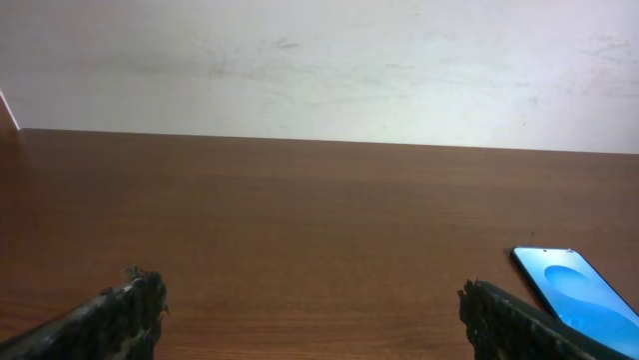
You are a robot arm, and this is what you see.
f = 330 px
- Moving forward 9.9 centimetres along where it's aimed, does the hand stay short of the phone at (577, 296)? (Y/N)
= Y
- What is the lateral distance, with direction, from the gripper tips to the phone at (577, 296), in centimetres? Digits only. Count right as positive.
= 24.8
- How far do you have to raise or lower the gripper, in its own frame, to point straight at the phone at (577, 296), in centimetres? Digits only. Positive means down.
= 16.3
